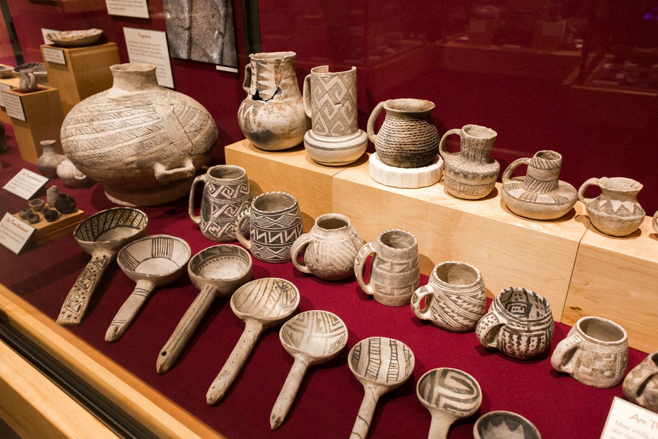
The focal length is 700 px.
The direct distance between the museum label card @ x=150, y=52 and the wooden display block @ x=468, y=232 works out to 1.04 m.
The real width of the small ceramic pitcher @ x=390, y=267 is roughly 0.11 m.
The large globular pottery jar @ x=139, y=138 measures 0.31 m across.
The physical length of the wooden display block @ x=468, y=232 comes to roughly 0.44 m.
